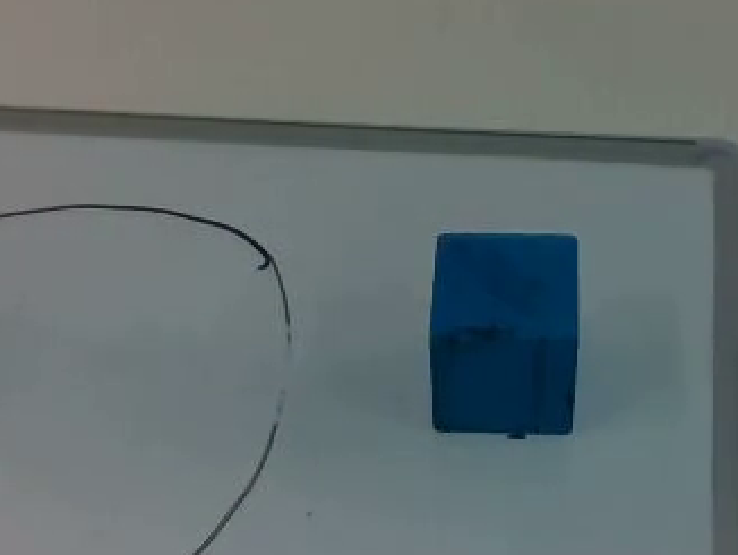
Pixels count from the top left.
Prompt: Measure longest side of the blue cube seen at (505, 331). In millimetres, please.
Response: Approx. 69 millimetres.

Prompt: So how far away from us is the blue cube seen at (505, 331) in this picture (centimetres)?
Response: Approx. 44.6 centimetres.

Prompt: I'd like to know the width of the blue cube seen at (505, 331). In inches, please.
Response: Approx. 1.9 inches.

